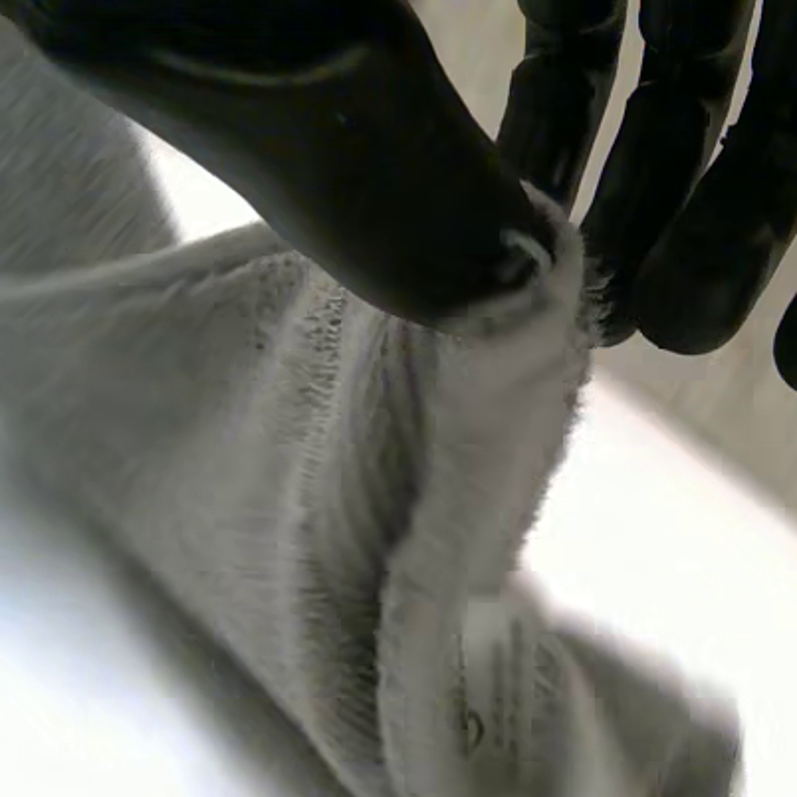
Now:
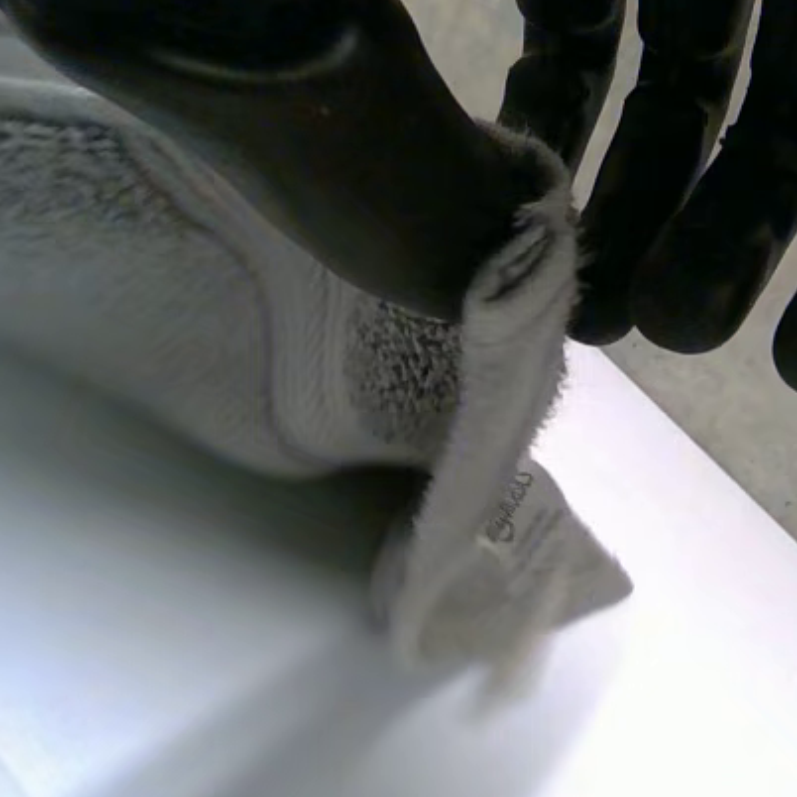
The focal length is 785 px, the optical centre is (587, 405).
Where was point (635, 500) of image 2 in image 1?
out of view
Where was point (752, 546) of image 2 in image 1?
out of view
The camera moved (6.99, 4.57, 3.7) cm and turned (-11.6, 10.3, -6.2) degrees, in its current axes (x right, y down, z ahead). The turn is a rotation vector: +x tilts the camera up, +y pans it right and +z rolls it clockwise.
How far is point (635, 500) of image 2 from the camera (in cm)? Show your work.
Same point in image 1: out of view, so can't triangulate
Depth ≈ 56.2 cm
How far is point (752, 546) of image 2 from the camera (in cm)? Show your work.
Same point in image 1: out of view, so can't triangulate
Depth ≈ 61.2 cm
